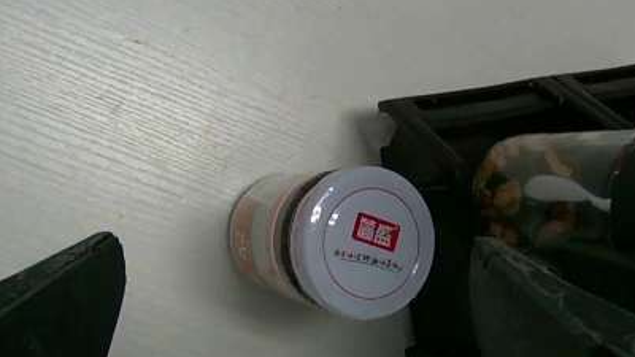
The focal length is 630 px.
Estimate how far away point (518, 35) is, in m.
0.410
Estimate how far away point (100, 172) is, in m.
0.294
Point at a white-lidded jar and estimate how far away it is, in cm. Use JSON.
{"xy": [340, 241], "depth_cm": 24.1}
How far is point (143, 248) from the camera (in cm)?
30.1
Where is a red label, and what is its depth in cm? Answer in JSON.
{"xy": [372, 230], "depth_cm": 24.7}
